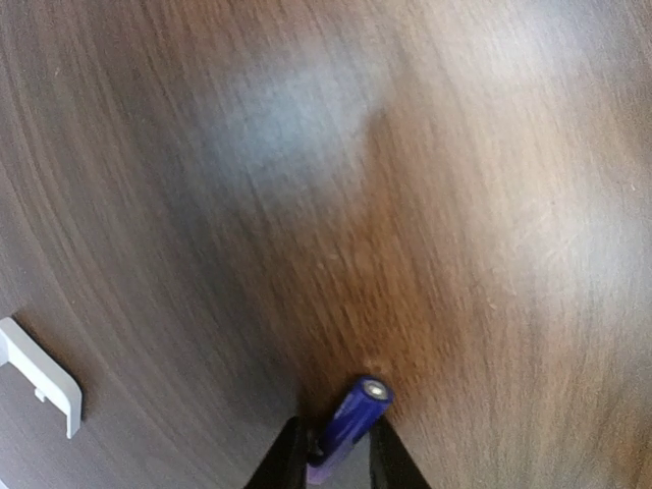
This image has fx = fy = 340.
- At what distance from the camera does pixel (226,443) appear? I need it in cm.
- 10.5 cm.
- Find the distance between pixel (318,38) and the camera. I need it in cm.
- 6.4 cm.
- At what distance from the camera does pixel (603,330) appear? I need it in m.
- 0.076 m.
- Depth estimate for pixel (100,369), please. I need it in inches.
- 4.1 in.
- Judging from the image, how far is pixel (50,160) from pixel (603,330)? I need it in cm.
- 17.5 cm.
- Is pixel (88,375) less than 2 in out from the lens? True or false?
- False.
